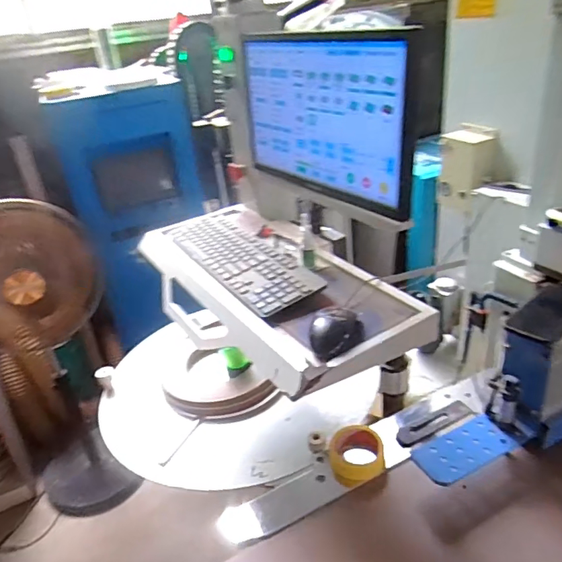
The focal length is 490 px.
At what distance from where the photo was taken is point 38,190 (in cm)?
216.0

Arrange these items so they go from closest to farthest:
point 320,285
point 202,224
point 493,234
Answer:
point 320,285, point 202,224, point 493,234

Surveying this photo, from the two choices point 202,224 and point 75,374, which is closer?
point 202,224

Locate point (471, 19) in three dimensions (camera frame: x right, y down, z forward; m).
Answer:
(0.464, -0.637, 1.192)

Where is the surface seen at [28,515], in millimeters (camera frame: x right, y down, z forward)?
(-1008, 936, 1955)

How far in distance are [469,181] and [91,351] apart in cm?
192.0

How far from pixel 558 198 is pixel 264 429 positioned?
72.5 centimetres

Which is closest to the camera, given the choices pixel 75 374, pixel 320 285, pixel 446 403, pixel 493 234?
pixel 320 285

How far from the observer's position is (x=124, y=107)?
154.7cm

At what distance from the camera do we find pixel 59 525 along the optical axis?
1924mm

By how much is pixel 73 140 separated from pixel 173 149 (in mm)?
315

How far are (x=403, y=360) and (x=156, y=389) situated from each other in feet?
1.960

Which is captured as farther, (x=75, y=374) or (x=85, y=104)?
(x=75, y=374)

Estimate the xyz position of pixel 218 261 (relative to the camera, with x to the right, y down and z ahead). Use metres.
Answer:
(-0.116, -0.036, 0.916)

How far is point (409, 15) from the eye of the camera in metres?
2.460

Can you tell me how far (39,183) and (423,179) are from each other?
5.712ft

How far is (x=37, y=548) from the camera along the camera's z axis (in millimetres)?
1849

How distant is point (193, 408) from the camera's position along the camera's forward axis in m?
1.112

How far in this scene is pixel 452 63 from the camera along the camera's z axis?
128.4 centimetres

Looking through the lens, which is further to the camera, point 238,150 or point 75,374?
point 75,374

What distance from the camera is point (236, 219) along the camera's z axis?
1.092 metres

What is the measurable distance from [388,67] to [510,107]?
70.1 centimetres

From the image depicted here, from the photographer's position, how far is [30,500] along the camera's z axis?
1984 mm
